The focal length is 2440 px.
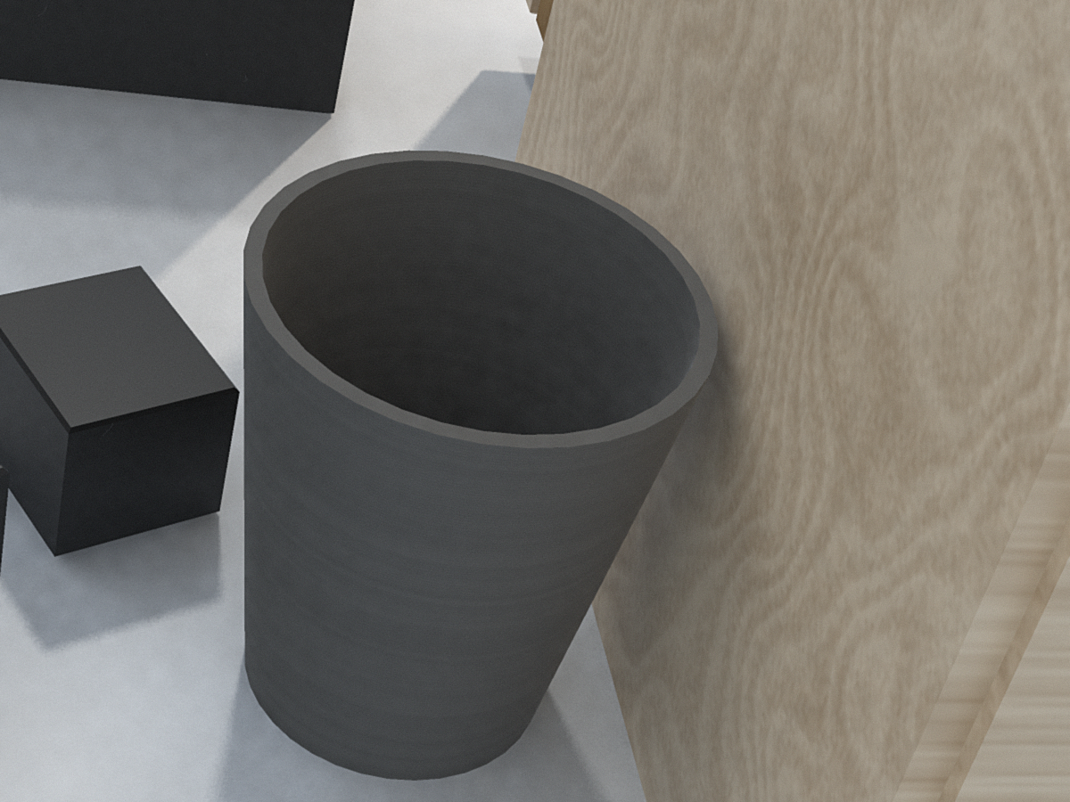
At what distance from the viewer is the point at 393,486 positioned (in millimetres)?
369

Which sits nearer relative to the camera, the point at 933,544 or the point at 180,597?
the point at 933,544

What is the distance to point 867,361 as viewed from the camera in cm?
34.4

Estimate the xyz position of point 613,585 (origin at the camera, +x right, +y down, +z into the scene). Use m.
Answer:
(0.015, 0.034, 0.454)

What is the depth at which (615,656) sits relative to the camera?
17.75 inches

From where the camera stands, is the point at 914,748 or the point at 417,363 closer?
the point at 914,748

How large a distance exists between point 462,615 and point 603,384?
0.183 ft

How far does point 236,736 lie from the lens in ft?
1.386

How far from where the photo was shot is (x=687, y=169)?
1.388 ft

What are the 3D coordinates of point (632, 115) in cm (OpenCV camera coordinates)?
(1.8, -5.3, 45.5)

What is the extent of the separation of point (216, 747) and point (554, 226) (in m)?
0.107

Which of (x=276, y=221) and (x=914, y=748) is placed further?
(x=276, y=221)

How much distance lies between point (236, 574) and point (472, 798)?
0.215 ft

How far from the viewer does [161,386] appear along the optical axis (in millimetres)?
442

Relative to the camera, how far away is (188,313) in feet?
1.674

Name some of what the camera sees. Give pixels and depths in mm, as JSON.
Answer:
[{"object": "cup", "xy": [420, 519], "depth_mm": 373}]

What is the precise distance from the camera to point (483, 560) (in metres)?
0.379

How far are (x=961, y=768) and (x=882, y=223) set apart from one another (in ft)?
0.249
